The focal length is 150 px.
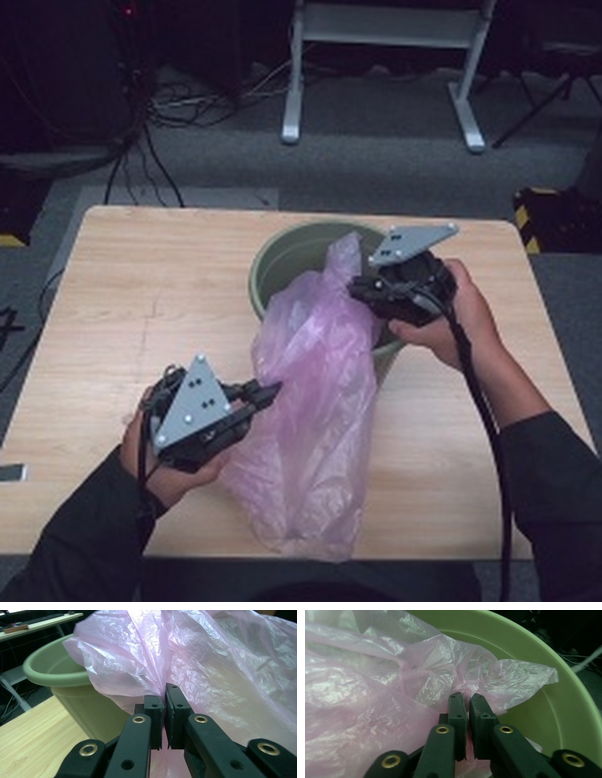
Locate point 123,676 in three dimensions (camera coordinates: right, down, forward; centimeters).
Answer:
(-1.6, -1.1, 9.9)

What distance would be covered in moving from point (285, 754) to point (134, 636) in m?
0.105

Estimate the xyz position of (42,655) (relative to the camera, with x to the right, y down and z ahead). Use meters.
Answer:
(-0.157, -0.058, 0.224)

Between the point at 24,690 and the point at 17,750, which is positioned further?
the point at 24,690

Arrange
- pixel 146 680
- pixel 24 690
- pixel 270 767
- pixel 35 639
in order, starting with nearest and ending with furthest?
pixel 270 767, pixel 146 680, pixel 35 639, pixel 24 690

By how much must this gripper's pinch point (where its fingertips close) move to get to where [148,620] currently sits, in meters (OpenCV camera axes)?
(-0.010, -0.066, 0.011)

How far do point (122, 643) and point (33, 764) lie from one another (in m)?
0.333

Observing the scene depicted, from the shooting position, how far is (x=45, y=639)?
1.746 meters

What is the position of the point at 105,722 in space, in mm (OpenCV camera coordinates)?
(-55, 38, 198)

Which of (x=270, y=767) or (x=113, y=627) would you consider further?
(x=113, y=627)

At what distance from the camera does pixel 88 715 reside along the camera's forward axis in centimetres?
18.8

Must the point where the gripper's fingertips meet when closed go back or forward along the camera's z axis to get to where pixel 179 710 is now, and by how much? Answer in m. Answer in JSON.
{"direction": "back", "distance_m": 0.034}

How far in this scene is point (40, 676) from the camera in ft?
0.490

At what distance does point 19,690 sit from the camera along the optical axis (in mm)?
1771

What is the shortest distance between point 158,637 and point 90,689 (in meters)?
0.090

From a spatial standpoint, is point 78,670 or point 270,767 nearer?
point 270,767

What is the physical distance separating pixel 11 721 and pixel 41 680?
1.306 ft

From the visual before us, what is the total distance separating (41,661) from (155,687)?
203mm

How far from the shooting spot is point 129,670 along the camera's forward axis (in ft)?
0.327

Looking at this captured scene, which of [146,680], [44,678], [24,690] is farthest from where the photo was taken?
[24,690]

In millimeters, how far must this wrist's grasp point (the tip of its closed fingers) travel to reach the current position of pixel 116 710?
90

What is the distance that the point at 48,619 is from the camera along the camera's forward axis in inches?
56.12

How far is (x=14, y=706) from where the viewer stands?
5.487ft

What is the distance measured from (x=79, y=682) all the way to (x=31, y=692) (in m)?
2.205

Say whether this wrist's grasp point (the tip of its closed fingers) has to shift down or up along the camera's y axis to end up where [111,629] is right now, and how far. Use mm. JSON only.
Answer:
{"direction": "up", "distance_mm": 57}

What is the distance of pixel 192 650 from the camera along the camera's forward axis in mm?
132

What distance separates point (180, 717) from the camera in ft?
0.260
